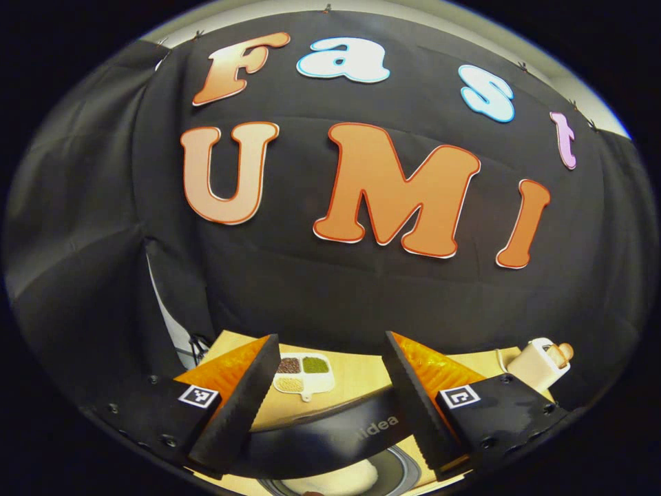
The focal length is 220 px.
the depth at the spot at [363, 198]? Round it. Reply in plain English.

Looks like 0.45 m.

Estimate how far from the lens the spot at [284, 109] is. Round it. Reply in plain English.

The camera is 0.40 m from the spot at [284, 109].

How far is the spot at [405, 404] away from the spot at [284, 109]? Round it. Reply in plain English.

About 0.57 m.

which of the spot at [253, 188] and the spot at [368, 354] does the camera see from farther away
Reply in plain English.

The spot at [368, 354], I'd say.

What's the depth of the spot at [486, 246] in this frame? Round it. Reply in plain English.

0.47 m from the camera.

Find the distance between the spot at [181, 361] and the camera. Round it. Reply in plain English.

Close to 0.79 m.

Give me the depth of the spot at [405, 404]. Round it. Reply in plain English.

Around 0.08 m.

